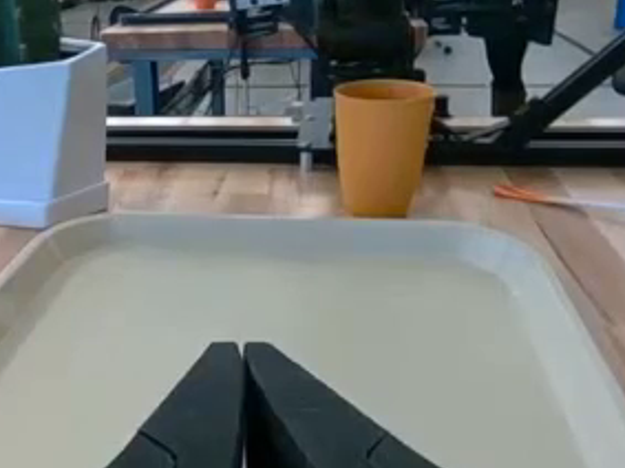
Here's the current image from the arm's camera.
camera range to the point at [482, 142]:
748 mm
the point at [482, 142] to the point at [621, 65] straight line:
135 mm
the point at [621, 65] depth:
716 mm
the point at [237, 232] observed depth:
553 mm
